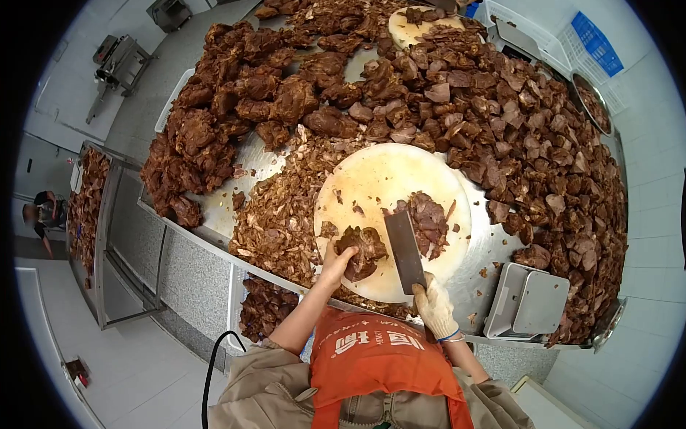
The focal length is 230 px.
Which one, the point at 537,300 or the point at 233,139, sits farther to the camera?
the point at 233,139

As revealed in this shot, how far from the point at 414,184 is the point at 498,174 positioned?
0.27m

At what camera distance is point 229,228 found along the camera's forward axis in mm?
649

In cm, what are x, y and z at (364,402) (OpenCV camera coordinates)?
(2.2, 22.0, 19.5)

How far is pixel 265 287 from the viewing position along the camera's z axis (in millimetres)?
1144

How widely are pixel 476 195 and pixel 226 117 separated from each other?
816 millimetres

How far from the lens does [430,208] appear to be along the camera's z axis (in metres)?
0.55

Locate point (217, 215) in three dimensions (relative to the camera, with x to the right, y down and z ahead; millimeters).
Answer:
(-422, 3, 670)

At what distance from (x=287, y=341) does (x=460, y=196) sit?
569mm

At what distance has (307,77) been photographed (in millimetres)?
578

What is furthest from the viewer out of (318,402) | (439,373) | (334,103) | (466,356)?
(334,103)

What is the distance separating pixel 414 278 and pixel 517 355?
6.398 ft

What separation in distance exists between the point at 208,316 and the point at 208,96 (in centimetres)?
166.9

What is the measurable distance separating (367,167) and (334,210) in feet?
0.49

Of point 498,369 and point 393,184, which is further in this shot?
point 498,369

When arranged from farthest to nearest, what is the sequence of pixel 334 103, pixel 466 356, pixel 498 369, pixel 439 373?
pixel 498 369, pixel 334 103, pixel 466 356, pixel 439 373

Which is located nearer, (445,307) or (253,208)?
(445,307)

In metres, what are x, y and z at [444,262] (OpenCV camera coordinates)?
(0.273, 0.131, 0.557)

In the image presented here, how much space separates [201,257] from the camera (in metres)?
1.53

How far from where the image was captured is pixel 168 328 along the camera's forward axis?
146.8 centimetres

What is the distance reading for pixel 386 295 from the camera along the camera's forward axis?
1.861ft

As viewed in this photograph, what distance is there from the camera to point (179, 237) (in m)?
1.57

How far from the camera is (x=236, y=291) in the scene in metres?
1.07
